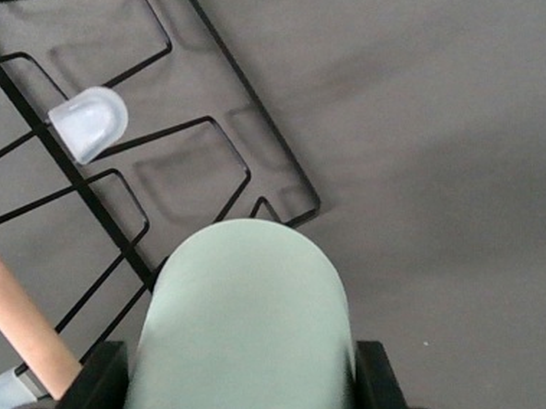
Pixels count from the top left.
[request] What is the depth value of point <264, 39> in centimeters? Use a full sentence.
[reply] Point <264, 39> has a depth from the camera of 31.4 centimetres.
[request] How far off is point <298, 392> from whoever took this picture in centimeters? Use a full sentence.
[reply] The distance between the camera and point <298, 392> comes out to 12.6 centimetres.
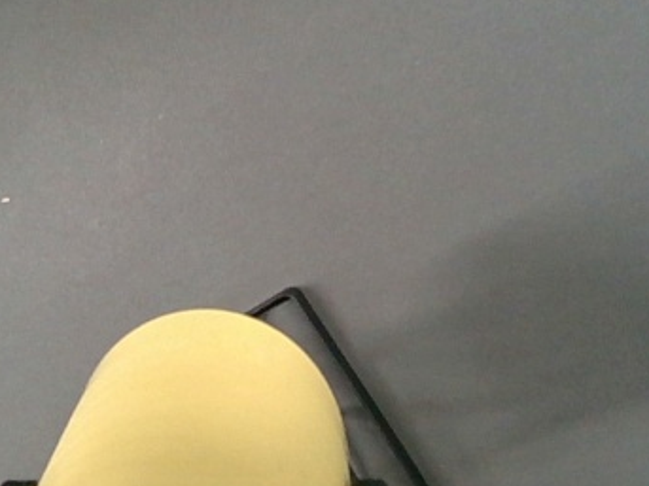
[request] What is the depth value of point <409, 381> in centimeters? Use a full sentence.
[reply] Point <409, 381> has a depth from the camera of 32.6 centimetres.
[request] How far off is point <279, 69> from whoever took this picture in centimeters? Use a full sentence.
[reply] The distance between the camera and point <279, 69> comes out to 31.3 centimetres.
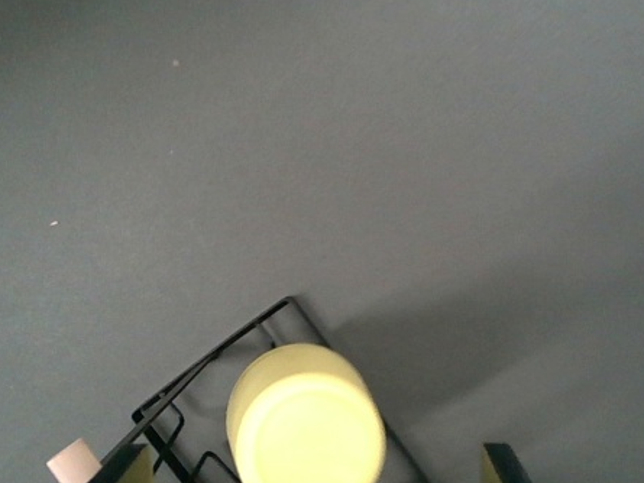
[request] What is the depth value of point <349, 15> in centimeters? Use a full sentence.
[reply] Point <349, 15> has a depth from the camera of 35.2 centimetres.
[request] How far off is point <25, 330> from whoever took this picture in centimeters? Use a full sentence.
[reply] The distance between the camera and point <25, 330> comes out to 37.7 centimetres.
